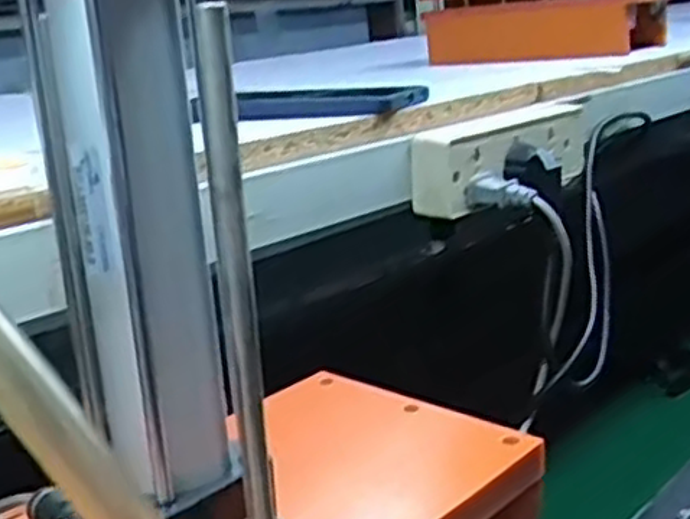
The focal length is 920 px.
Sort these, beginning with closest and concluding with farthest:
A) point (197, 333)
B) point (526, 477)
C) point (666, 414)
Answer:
point (197, 333), point (526, 477), point (666, 414)

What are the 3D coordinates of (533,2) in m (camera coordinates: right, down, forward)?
(0.199, -0.272, 0.959)

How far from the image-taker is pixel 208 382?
28.1cm

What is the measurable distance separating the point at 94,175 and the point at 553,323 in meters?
0.399

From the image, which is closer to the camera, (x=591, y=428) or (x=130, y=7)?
(x=130, y=7)

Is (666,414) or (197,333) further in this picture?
(666,414)

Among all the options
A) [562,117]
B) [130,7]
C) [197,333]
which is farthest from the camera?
[562,117]

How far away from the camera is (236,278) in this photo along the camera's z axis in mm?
248

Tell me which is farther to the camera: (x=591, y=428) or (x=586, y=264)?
(x=591, y=428)

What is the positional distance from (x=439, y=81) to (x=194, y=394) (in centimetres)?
81.6

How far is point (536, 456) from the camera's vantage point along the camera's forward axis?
0.345m

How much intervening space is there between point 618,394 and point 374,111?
908 mm

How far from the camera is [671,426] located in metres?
1.290

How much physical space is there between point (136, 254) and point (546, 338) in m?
0.395

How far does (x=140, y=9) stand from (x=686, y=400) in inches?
46.03

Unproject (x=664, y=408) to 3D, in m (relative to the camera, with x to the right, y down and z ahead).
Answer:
(0.454, 0.212, 1.284)

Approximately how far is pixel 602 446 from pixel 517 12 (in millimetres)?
706

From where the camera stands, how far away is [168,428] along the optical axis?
27.0 centimetres

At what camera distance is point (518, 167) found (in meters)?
0.591

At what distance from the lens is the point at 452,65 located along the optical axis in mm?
1030

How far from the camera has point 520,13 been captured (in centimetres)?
97.0

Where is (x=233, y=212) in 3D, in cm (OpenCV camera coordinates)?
(-3.0, -1.2, 24.4)

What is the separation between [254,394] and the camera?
0.258 metres
